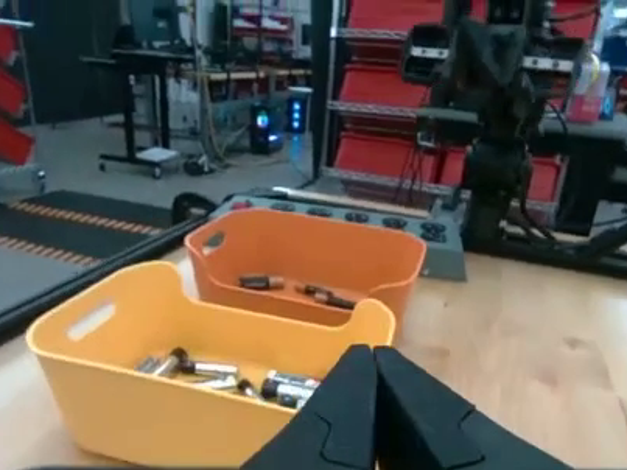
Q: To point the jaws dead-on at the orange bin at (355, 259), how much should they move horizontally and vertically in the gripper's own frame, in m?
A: Right 0.014m, down 0.099m
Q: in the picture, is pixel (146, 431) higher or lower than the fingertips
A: Lower
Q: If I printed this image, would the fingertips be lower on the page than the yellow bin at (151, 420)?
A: No
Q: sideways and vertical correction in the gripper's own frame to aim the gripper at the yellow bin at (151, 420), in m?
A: Left 0.108m, down 0.106m
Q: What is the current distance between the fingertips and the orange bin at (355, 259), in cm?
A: 41.9cm
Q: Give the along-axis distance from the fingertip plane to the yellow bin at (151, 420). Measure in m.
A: 0.134m
